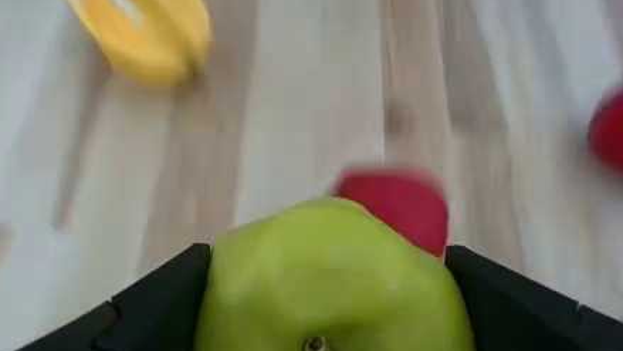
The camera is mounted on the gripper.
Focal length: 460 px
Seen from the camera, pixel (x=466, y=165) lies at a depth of 11 in.
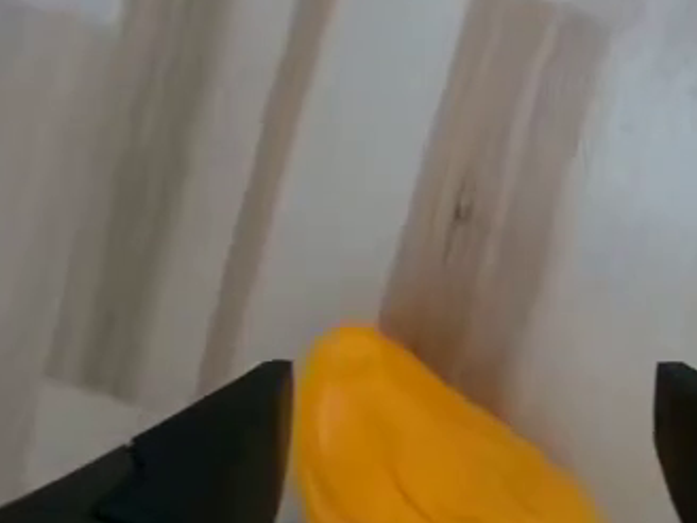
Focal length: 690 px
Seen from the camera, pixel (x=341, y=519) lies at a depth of 6 in.
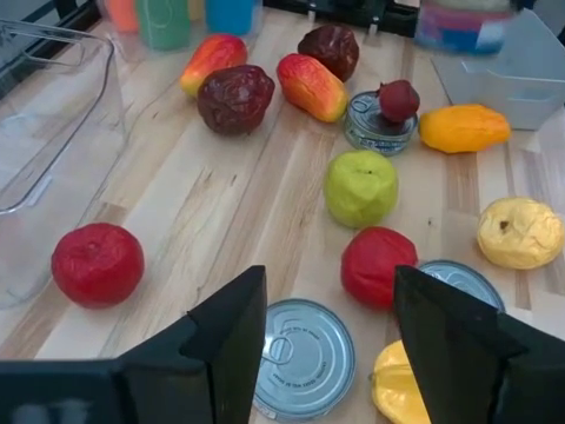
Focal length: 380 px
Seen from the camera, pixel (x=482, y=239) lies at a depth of 14 in.
